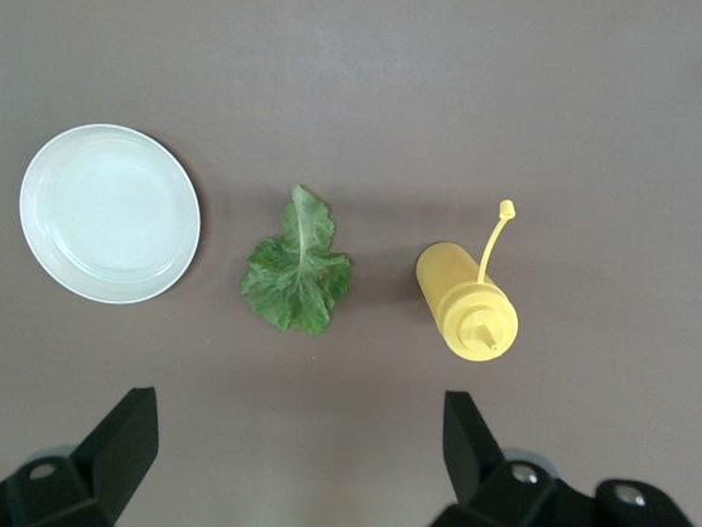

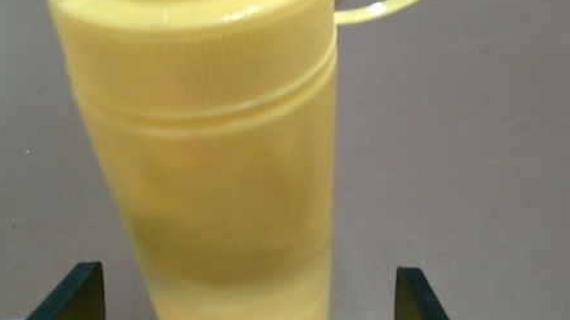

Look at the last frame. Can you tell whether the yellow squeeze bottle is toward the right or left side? Left.
